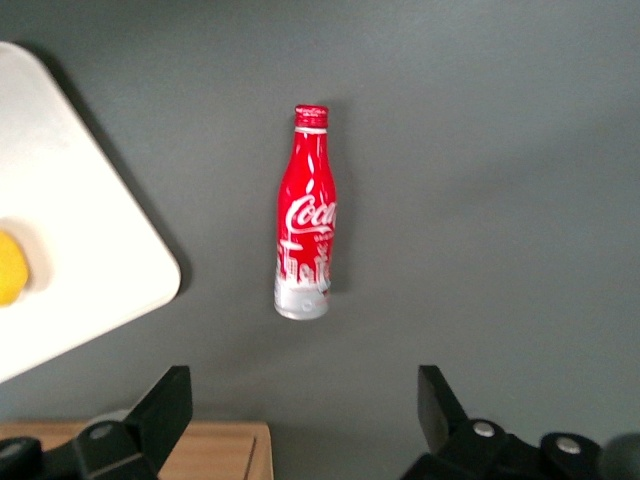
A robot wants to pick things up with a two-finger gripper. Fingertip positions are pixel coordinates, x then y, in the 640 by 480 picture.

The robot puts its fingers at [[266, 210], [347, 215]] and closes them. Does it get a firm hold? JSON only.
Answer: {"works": true}

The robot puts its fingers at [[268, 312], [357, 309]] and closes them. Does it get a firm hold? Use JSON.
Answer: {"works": false, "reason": "slips"}

